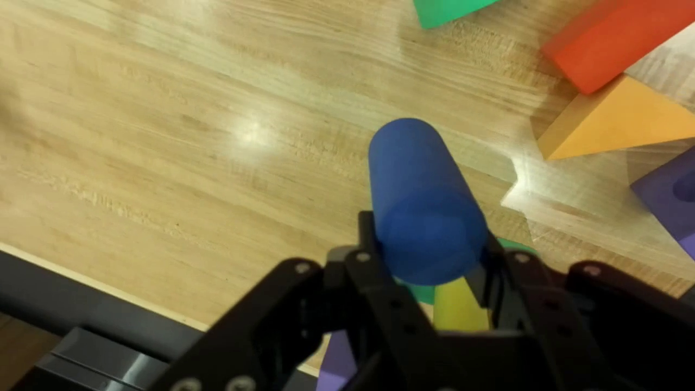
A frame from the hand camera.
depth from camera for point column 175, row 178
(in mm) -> 420 millimeters
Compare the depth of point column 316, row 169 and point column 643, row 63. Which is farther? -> point column 316, row 169
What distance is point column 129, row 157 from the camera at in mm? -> 418 millimeters
